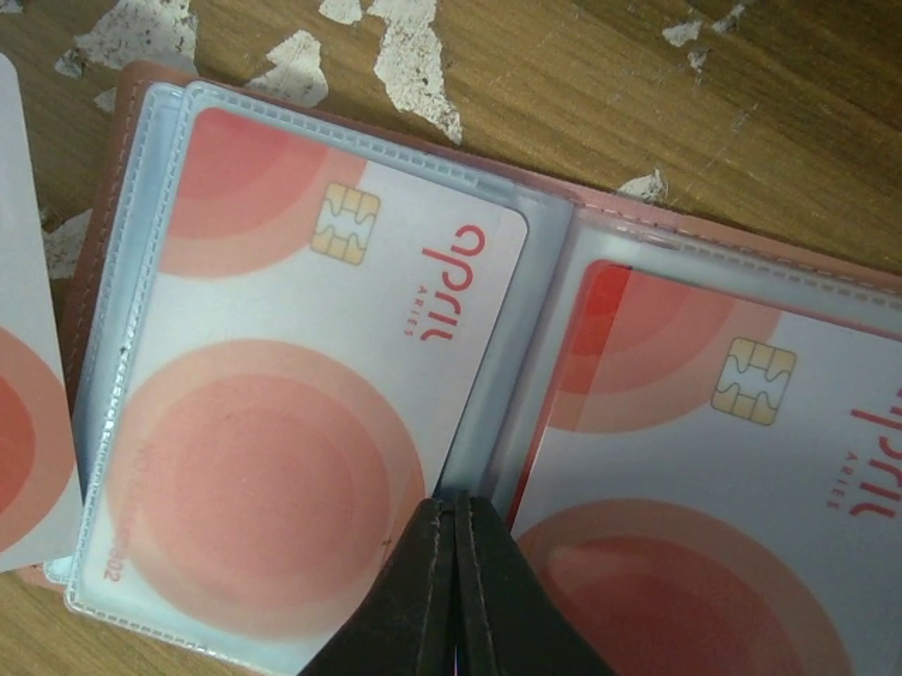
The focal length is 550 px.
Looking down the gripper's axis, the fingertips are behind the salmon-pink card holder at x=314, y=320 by 0.9 centimeters.
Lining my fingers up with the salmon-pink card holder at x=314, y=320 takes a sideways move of 2.2 centimeters left.
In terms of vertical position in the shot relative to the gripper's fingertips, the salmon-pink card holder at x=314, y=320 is further up.
